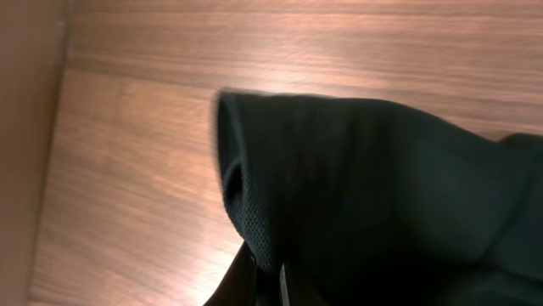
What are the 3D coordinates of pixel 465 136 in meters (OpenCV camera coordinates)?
(0.133, -0.012, 0.188)

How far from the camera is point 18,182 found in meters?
0.337

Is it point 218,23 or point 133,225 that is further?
point 133,225

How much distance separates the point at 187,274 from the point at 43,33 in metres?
0.329

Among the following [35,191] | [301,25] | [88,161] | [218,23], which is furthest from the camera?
[35,191]

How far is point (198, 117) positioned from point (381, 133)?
0.168 m

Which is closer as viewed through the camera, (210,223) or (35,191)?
(210,223)

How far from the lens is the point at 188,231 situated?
0.278m

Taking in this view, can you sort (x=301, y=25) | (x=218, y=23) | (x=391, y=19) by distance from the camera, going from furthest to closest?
1. (x=218, y=23)
2. (x=301, y=25)
3. (x=391, y=19)

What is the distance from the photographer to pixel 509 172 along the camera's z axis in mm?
176

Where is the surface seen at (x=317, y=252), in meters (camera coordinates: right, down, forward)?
(0.033, 0.073, 0.202)

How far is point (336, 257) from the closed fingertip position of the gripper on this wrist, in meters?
0.124

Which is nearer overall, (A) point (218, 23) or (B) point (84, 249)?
(A) point (218, 23)

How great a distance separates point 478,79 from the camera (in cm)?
18.9

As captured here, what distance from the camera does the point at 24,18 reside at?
30.8 cm

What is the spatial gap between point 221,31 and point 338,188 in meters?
0.182

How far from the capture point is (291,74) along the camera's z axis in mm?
237

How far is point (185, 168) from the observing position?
278 mm

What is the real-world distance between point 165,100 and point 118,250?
0.591ft

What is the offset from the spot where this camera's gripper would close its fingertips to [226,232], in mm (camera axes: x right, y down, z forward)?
(-43, 41, 167)

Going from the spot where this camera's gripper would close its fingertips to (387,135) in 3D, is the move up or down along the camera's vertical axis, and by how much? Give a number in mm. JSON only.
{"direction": "up", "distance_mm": 47}

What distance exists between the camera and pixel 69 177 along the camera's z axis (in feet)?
1.120

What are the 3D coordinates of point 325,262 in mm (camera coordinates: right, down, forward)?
(39, 80, 203)

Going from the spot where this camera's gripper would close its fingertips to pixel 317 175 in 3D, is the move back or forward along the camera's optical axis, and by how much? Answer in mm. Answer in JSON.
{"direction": "forward", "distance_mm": 105}

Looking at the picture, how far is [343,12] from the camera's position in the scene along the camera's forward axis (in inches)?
8.68

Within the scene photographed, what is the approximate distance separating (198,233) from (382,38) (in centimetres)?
23.9
